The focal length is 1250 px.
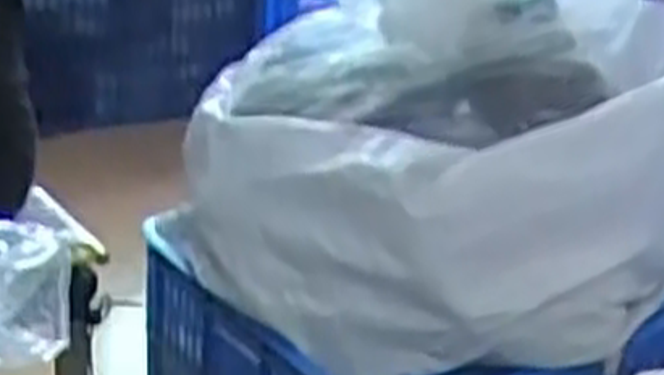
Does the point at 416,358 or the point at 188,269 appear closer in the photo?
the point at 416,358

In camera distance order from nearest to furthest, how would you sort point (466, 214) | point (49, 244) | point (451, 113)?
point (49, 244)
point (466, 214)
point (451, 113)

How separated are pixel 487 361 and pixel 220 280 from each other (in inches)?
10.22

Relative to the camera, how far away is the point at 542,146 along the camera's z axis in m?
1.054

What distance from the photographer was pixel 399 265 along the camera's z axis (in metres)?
1.049

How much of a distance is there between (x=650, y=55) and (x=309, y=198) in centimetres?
38.2

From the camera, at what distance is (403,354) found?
106.0 cm

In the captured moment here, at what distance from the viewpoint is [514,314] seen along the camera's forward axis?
106.2cm

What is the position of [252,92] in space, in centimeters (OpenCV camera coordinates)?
(-7.8, -9.4, 125.2)

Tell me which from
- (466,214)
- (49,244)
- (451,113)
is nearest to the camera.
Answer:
(49,244)

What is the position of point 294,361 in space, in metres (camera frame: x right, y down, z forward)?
(-0.032, 0.151, 1.095)

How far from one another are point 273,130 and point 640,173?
0.338 m

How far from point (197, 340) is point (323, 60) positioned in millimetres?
309

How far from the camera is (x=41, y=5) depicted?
2.357 m

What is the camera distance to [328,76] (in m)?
1.178

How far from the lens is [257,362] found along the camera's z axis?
3.805 feet

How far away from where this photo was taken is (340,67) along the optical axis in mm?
1166

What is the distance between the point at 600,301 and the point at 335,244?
243mm

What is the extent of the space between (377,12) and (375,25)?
0.014 metres

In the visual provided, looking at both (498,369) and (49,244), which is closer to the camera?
(49,244)

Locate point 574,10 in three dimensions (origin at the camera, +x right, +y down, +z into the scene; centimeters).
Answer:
(22.6, -16.6, 115.9)

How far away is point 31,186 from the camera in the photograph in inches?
50.28

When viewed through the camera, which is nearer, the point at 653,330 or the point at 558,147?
the point at 558,147
